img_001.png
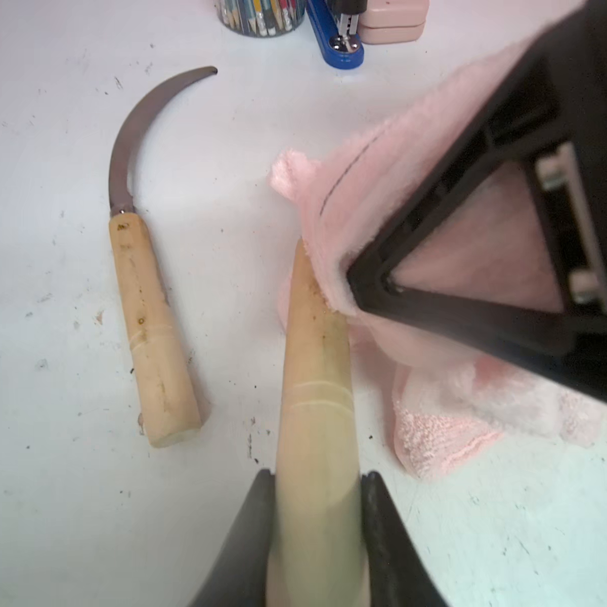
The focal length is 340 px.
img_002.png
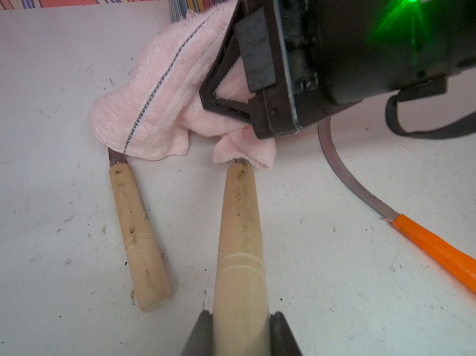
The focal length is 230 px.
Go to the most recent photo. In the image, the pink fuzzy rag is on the left.
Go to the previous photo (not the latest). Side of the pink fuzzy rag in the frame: right.
